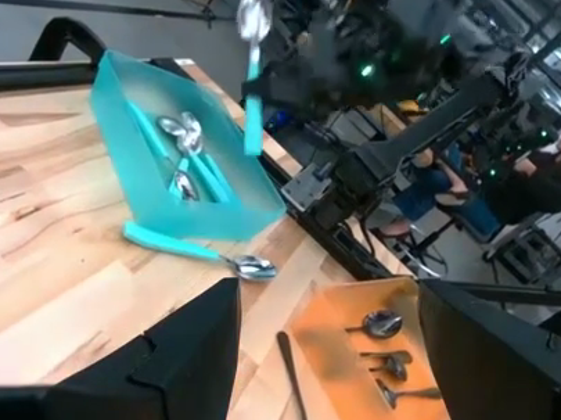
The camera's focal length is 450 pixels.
gripper pushed 20 centimetres where it points... still short of the teal-and-white handle at (x=252, y=100)?
Yes
Left or right of the claw is the teal-and-white handle at (x=252, y=100)?
left
How far above or below the gripper's pointing line does the teal-and-white handle at (x=252, y=100) sit in the in-hand camera, in cm? Leave out the unit. Use signs: + is up.
1.1
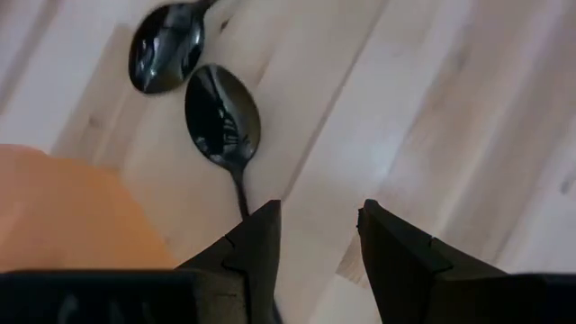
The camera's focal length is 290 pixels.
gripper pushed 3 centimetres where it points... still short of the black spoon at (x=166, y=46)?
Yes
Left or right of the claw is the black spoon at (x=166, y=46)?
left
How far above or below the gripper's pointing line does the black spoon at (x=166, y=46) sit in the in-hand camera, in cm? Leave out the unit. Use signs: + is up.
6.0
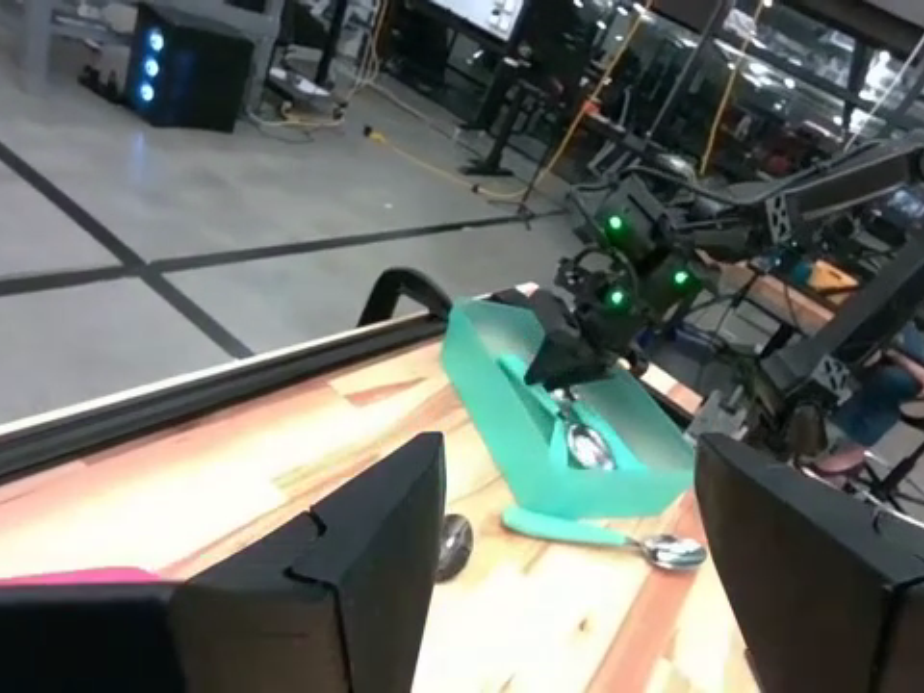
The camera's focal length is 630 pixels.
gripper pushed 49 centimetres where it points... still short of the teal-blue handle?
No
How far above or below the gripper's pointing line does the teal-blue handle sit in the in-hand camera, in cm? Leave out the unit. Positive means up.
-24.8
